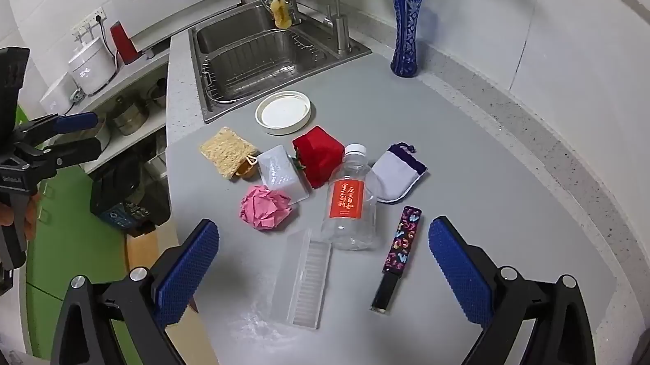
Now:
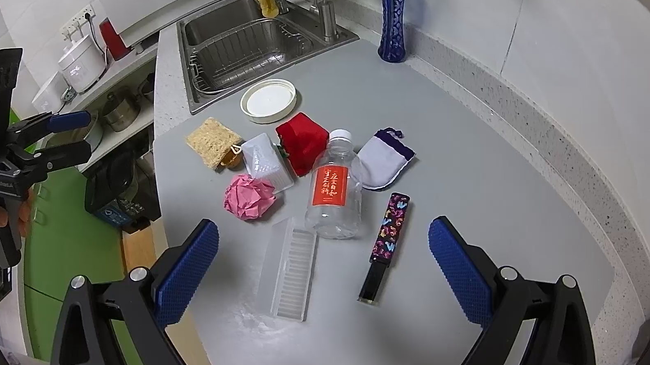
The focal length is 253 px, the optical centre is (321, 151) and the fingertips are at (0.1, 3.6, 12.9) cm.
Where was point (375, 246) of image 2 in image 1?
[388, 257]
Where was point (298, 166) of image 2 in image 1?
[313, 178]
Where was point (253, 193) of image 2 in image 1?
[270, 205]
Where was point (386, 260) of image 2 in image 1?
[398, 271]
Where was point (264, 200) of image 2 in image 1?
[280, 211]
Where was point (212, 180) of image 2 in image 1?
[227, 190]
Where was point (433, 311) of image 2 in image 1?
[439, 320]
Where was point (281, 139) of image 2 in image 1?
[297, 151]
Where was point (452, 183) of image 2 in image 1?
[461, 196]
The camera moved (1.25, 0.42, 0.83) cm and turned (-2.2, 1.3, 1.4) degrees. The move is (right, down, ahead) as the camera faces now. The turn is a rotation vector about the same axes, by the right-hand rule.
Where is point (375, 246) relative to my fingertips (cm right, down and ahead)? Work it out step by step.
Match in image 1: (388, 257)
Lens distortion: small
Without the rotation = (388, 257) rotated by (2.2, -1.3, -1.4) degrees = (383, 244)
Shift in x = 383 - 375 = 8 px, too small to triangulate
Depth by eye: about 24.4 cm
Right of the camera: about 5.6 cm
Down from the camera: about 9.8 cm
Offset = (right, down, depth) - fingertips = (5.6, 9.8, 24.4) - (0.1, 3.6, 12.9) = (5.5, 6.2, 11.5) cm
Between the fingers? no
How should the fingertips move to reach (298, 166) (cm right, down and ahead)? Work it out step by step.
Match in image 1: (313, 178)
Lens distortion: small
Without the rotation = (313, 178) rotated by (2.2, -1.3, -1.4) degrees = (308, 168)
Shift in x = 308 - 298 = 10 px
Pixels from centre = 308 - 321 = -13 px
Depth = (focal length * move right - pixels from centre * move ahead) / shift = (253 * 1.25 - (-13) * 0.83) / 10 = (316.25 - (-10.79)) / 10 = 327.04 / 10 = 32.7 cm
Right of the camera = (x - centre x) * depth / focal length = (298 - 321) * 32.7 / 253 = -3.0 cm
Down from the camera = (y - centre y) * depth / focal length = (166 - 151) * 32.7 / 253 = 1.9 cm
Offset = (right, down, depth) - fingertips = (-3.0, 1.9, 32.7) - (0.1, 3.6, 12.9) = (-3.1, -1.7, 19.8) cm
Between the fingers? no
